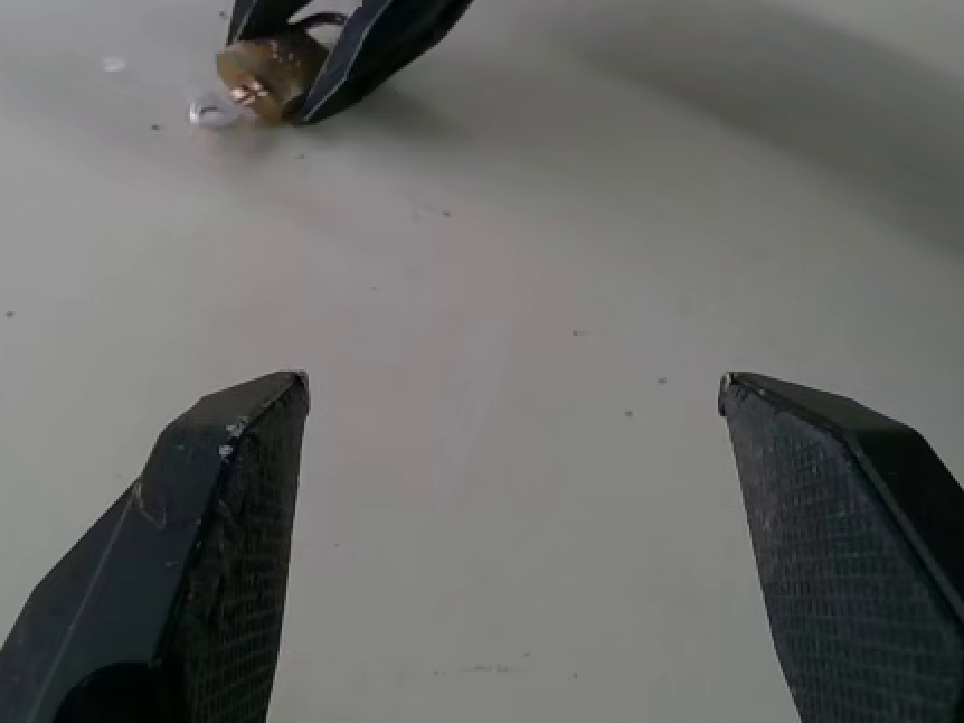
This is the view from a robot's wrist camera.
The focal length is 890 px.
- Does a 4.9 cm opening suffice to grasp the padlock near (267,72) across its width?
A. No B. Yes
- B. Yes
- Say the depth of the padlock near (267,72).
A. 70.6 cm B. 23.2 cm C. 40.5 cm D. 13.3 cm
- B. 23.2 cm
